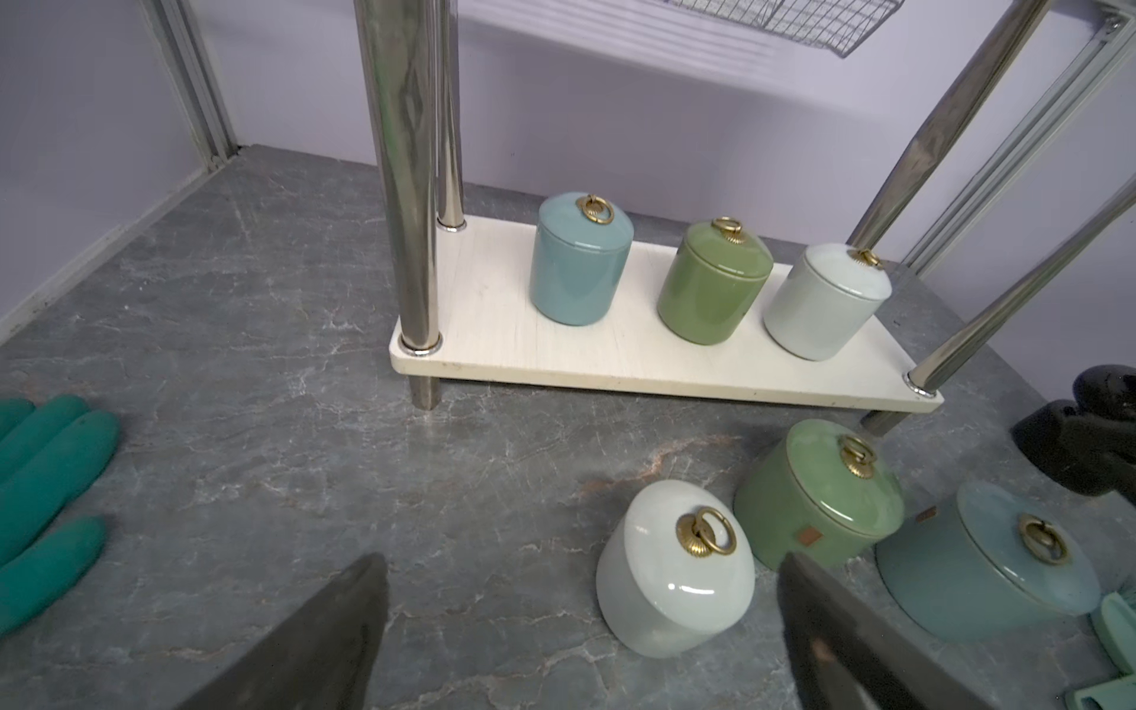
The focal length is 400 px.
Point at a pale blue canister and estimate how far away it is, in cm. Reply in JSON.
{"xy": [586, 232], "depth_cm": 29.0}
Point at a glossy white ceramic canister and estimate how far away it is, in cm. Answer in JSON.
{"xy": [676, 560], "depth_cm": 20.4}
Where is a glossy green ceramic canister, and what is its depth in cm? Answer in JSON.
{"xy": [818, 501], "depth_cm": 25.0}
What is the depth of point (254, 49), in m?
0.503
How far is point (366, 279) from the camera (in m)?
0.419
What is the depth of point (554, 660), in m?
0.237
